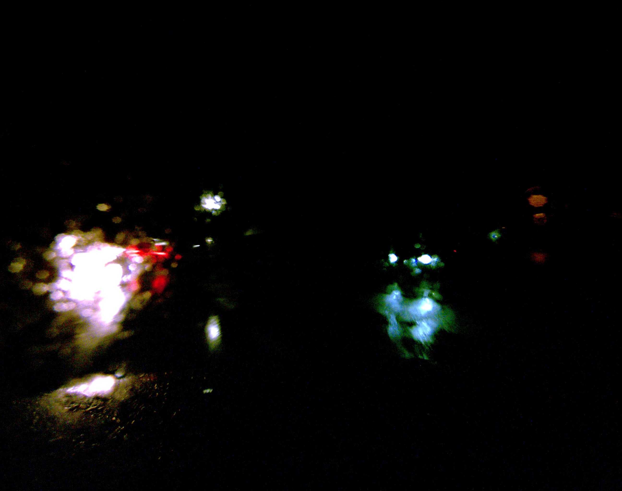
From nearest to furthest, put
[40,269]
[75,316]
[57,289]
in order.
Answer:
[75,316], [57,289], [40,269]

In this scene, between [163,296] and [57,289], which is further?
[57,289]

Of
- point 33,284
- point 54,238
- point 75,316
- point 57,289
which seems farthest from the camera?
point 54,238

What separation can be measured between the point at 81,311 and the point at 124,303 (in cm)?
94

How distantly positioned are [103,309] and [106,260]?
1592 centimetres

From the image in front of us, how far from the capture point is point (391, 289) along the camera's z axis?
826cm

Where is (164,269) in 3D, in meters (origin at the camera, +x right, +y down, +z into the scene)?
(-10.65, 1.53, 15.72)

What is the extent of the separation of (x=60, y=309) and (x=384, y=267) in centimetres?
1487

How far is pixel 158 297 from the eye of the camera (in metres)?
7.10

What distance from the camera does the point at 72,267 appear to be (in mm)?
17018

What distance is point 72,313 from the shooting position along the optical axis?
218 inches

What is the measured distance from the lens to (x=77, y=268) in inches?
645

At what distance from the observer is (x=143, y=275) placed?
1500 centimetres

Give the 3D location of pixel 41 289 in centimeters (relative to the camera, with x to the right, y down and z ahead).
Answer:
(-1058, 164, 854)

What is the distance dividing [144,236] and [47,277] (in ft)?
88.0

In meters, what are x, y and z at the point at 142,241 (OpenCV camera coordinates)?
(-27.25, -1.05, 35.09)

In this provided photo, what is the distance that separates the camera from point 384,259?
19.9m

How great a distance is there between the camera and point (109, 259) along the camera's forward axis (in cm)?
1818

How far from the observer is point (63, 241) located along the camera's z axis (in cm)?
4406

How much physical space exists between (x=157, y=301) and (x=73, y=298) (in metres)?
2.95

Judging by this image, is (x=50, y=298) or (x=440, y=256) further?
(x=440, y=256)

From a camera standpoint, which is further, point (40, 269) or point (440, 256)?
point (40, 269)

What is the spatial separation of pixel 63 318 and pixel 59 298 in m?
2.84
